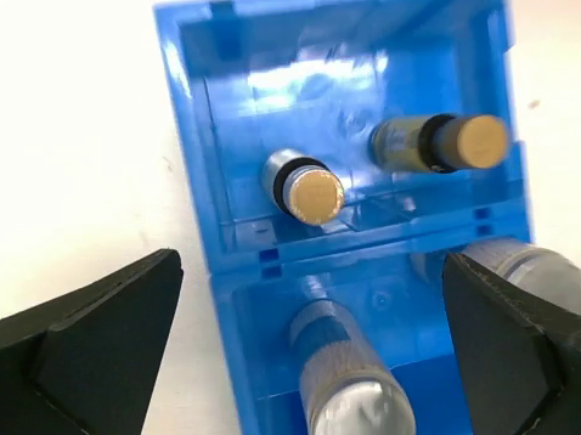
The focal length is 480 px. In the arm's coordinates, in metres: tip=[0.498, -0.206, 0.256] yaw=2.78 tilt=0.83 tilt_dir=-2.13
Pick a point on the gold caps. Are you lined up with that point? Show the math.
Gold caps: at (315, 195)
Spot straight below the gripper: (261, 207)
Error right in the image ≈ 0.017 m
Error up in the image ≈ 0.016 m
Image right, in the arm's axes = (cos(yaw), sin(yaw)) = (cos(2.78), sin(2.78)) = (-0.935, 0.354)
Image up, in the arm's axes = (-sin(yaw), cos(yaw)) = (-0.354, -0.935)
Move = error right × image right + error up × image up = 0.017 × (-0.935, 0.354) + 0.016 × (-0.354, -0.935) = (-0.022, -0.009) m
New position = tip + move = (0.498, -0.206) + (-0.022, -0.009) = (0.476, -0.215) m
Length of the move = √((-0.022)² + (-0.009)²) = 0.024 m
Lined up (within 0.02 m)? 0.024 ≥ 0.02, so no
